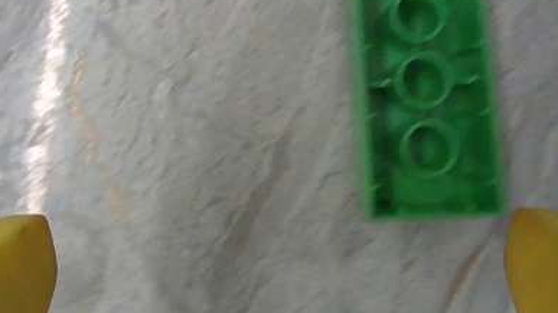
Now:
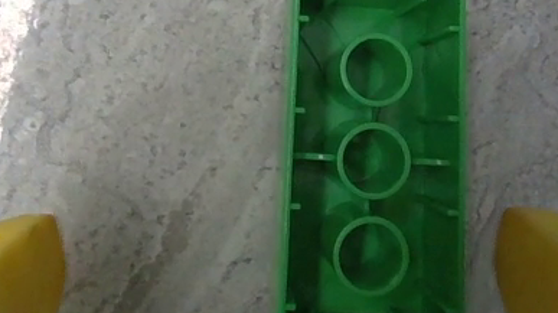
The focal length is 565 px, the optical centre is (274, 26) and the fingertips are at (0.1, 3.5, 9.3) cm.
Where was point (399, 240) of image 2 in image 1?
[449, 134]
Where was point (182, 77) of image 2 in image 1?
[270, 42]
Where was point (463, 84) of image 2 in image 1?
[484, 23]
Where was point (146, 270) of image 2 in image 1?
[261, 186]
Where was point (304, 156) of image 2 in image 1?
[373, 84]
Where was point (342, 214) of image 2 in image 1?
[404, 127]
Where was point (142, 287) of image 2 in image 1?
[259, 199]
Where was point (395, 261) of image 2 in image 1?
[448, 151]
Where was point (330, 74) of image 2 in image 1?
[383, 27]
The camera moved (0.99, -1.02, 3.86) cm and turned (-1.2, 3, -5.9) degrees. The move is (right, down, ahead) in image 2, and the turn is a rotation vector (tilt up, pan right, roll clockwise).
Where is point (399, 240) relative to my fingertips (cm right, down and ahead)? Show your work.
In image 1: (449, 134)
Lens distortion: small
Without the rotation = (449, 134) rotated by (1.2, -3, 5.9) degrees = (405, 136)
Disparity in y = 136 - 240 = -104 px
Pixels from centre = 136 - 26 = 110 px
Depth = (focal length * move down - pixels from centre * move ahead) / disparity = (565 * (-1.02) - 110 * 3.86) / (-104) = (-576.3 - 424.6) / (-104) = -1000.9 / (-104) = 9.6 cm
Right of the camera = (x - centre x) * depth / focal length = (399 - 274) * 9.6 / 565 = 2.1 cm
Down from the camera = (y - centre y) * depth / focal length = (240 - 26) * 9.6 / 565 = 3.6 cm
From the fingertips = (right, down, depth) - fingertips = (2.1, 3.6, 9.6) - (0.1, 3.5, 9.3) = (2.0, 0.1, 0.3) cm
Would closing now pinch that exact spot? maybe
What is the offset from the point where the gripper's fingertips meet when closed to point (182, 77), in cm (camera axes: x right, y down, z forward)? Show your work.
In image 1: (270, 42)
Lens distortion: small
Without the rotation = (270, 42) rotated by (1.2, -3, 5.9) degrees = (239, 28)
Disparity in x = 239 - 182 = 57 px
Pixels from centre = 239 - 274 = -35 px
Depth = (focal length * move right - pixels from centre * move ahead) / disparity = (565 * 0.99 - (-35) * 3.86) / 57 = (559.35 - (-135.1)) / 57 = 694.45 / 57 = 12.2 cm
Right of the camera = (x - centre x) * depth / focal length = (182 - 274) * 12.2 / 565 = -2.0 cm
Down from the camera = (y - centre y) * depth / focal length = (77 - 26) * 12.2 / 565 = 1.1 cm
From the fingertips = (right, down, depth) - fingertips = (-2.0, 1.1, 12.2) - (0.1, 3.5, 9.3) = (-2.1, -2.4, 2.9) cm
Would closing now pinch that exact spot? no
